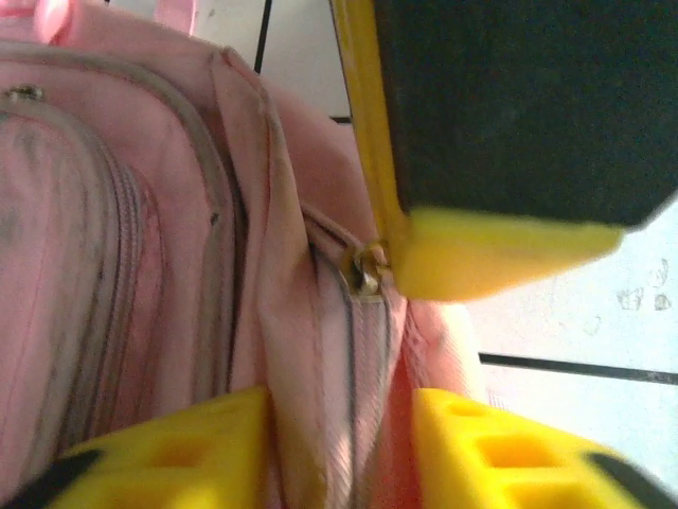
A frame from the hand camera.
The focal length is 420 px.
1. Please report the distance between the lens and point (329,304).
8.9 cm
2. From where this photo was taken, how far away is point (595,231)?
5.9 cm
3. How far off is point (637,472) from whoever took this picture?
6.0 cm
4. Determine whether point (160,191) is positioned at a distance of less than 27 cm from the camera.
yes
